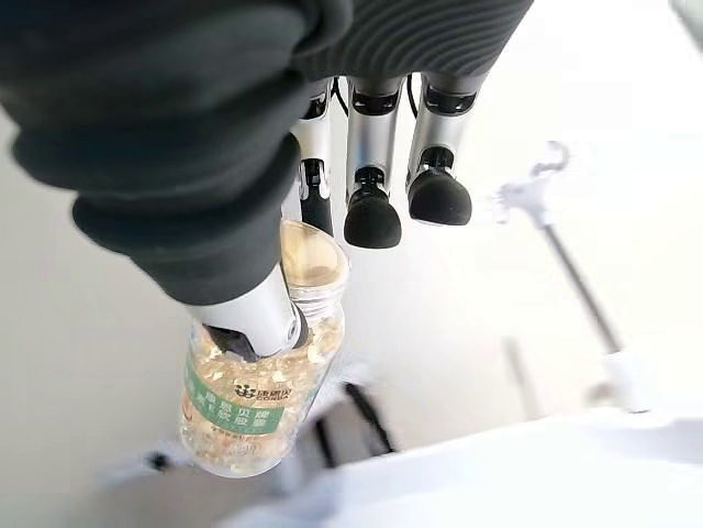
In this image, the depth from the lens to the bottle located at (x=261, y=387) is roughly 11.1 centimetres.
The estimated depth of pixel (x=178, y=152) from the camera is 4.0 centimetres.
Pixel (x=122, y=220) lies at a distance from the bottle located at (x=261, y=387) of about 7.9 centimetres.
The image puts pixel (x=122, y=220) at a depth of 4.7 centimetres.
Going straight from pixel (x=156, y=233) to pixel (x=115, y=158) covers 1.1 centimetres.
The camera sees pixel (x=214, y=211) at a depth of 4.8 centimetres.
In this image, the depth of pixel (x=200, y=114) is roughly 4.0 centimetres.
